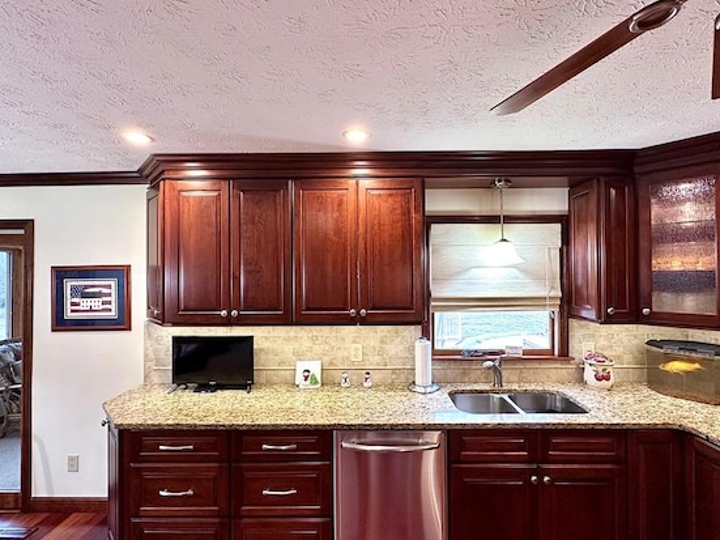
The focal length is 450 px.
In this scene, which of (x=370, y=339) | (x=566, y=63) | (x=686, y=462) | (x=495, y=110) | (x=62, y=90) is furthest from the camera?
(x=370, y=339)

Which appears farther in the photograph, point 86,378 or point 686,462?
point 86,378

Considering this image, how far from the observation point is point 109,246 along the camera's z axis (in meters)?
3.28

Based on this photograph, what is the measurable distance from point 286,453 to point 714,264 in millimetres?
2513

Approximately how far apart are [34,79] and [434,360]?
2605 millimetres

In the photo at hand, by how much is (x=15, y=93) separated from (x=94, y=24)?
0.80m

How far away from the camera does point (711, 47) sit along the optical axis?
1510 mm

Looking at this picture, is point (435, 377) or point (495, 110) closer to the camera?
point (495, 110)

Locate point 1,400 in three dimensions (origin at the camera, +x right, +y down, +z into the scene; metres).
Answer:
(-3.44, 1.26, 4.39)

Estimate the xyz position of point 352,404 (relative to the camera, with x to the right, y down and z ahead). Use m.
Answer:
(-0.04, 0.78, 2.60)

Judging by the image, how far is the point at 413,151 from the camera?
8.88 feet

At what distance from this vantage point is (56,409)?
3.28m

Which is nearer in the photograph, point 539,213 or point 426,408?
point 426,408

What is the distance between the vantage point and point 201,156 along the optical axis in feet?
9.15

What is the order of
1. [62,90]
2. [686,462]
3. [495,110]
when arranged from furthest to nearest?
1. [686,462]
2. [62,90]
3. [495,110]

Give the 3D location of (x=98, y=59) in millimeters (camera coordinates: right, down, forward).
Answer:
(-907, -731, 1586)

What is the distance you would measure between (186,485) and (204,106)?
75.0 inches

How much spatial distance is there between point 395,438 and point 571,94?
1.82 m

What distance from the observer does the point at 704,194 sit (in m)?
2.46

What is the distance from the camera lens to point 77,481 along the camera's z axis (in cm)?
325

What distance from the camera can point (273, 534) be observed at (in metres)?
2.34

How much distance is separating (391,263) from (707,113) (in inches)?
69.0

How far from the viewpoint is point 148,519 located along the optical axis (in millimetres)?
2376
